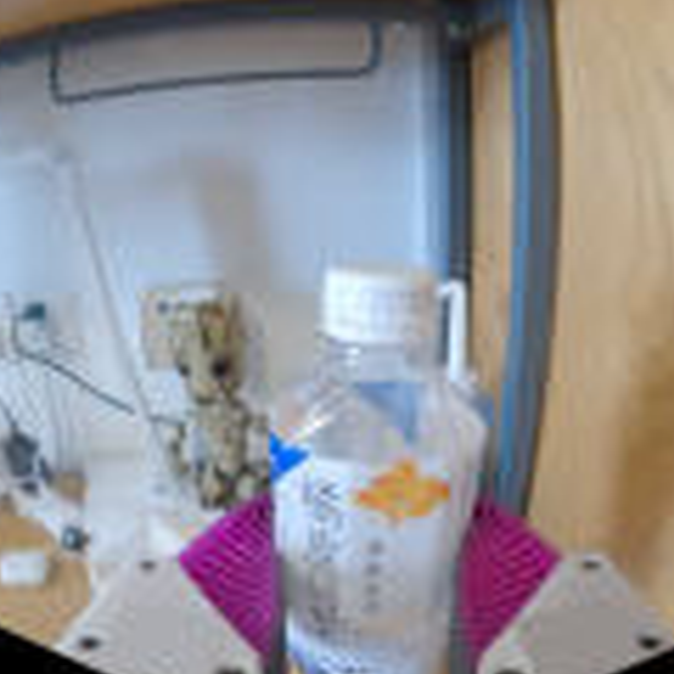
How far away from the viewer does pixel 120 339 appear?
1.528ft

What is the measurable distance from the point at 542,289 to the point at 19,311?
0.56 metres

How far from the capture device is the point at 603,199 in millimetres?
270

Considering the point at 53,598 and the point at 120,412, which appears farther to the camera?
the point at 120,412

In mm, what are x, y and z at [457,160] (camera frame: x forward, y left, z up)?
(466, -122, 179)

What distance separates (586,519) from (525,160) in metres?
0.27

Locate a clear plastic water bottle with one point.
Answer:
[373, 497]

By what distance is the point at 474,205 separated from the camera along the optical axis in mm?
481

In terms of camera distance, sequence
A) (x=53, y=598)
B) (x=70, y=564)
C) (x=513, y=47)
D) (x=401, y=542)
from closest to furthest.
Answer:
(x=401, y=542) < (x=513, y=47) < (x=53, y=598) < (x=70, y=564)

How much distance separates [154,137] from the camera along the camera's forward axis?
465mm

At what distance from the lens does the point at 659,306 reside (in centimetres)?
23.1

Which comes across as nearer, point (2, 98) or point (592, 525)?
point (592, 525)

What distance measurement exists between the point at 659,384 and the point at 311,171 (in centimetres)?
39.5

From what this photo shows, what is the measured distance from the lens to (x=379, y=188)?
1.680 feet

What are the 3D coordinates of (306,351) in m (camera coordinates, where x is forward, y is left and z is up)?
(0.557, 0.035, -0.016)

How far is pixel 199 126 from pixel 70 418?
38.5 centimetres

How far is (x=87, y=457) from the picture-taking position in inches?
22.25

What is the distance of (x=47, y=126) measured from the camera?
44.1 centimetres
